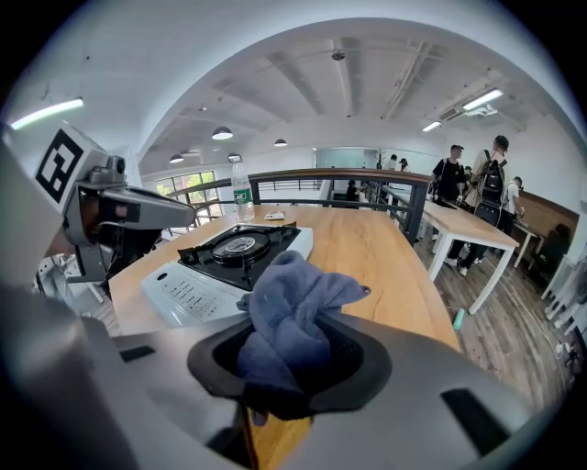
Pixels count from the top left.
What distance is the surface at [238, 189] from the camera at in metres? 0.63 metres.
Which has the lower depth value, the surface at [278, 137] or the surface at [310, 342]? The surface at [310, 342].
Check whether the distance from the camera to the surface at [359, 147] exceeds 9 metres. No.
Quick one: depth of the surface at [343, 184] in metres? 5.48 metres.
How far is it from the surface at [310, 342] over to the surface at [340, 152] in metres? 6.21 metres.
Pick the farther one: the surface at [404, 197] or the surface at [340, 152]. The surface at [340, 152].
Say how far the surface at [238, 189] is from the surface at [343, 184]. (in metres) 5.81 metres.
